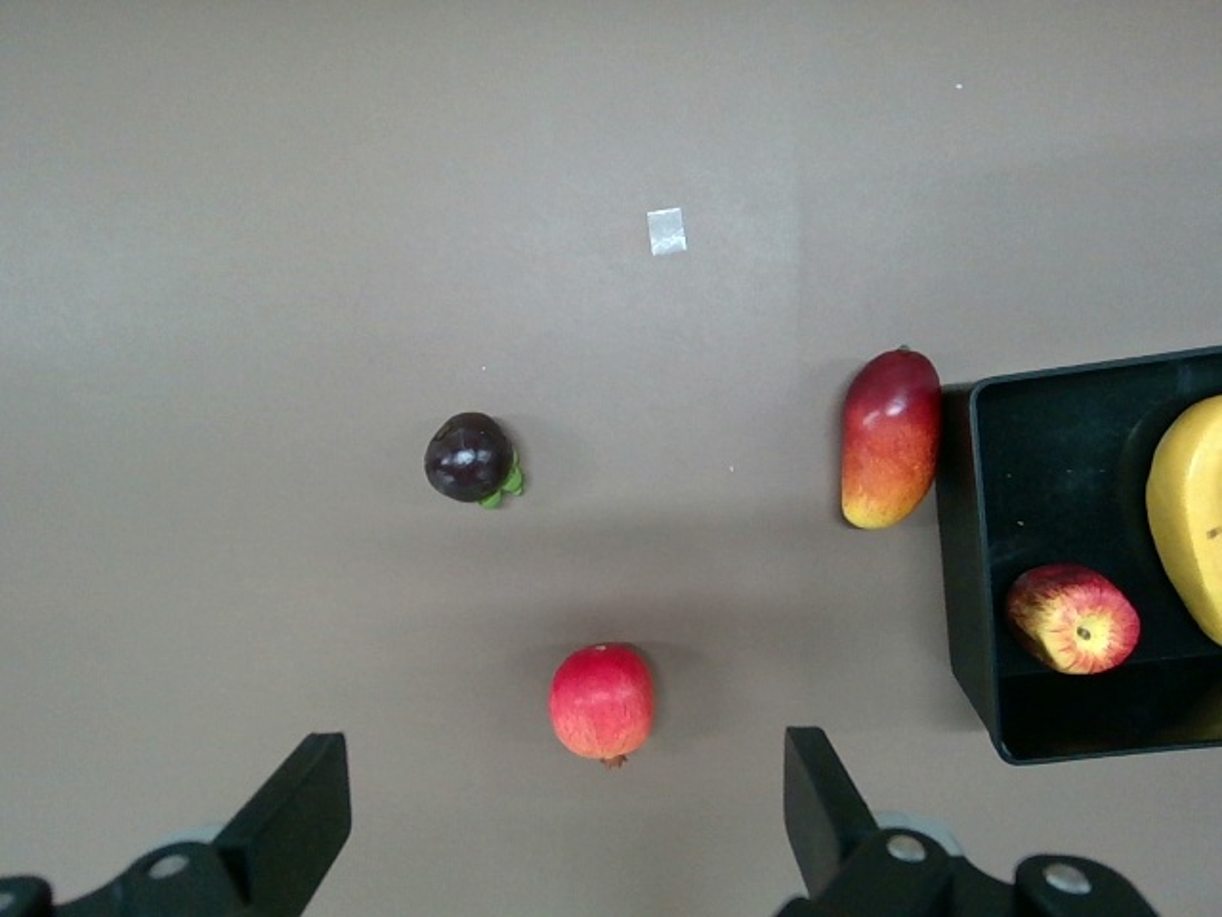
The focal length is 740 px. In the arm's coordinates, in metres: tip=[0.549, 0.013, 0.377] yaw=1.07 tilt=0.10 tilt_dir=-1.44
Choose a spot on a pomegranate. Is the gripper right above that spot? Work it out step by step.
Pomegranate: at (602, 702)
Where the gripper would land: (647, 473)
Offset right in the picture ≈ -0.029 m
Offset up in the picture ≈ -0.146 m
Picture right, in the arm's axes = (cos(yaw), sin(yaw)) = (cos(1.07), sin(1.07)) = (0.480, 0.877)
Picture up, in the arm's axes = (-sin(yaw), cos(yaw)) = (-0.877, 0.480)
Move = offset right · picture right + offset up · picture up = -0.029 · (0.480, 0.877) + (-0.146) · (-0.877, 0.480) = (0.114, -0.096) m
Target = tip + move = (0.549, 0.013) + (0.114, -0.096) = (0.663, -0.083) m
Length of the move = √(0.114² + (-0.096)²) = 0.149 m
Lined up (within 0.02 m)? 0.149 ≥ 0.02, so no
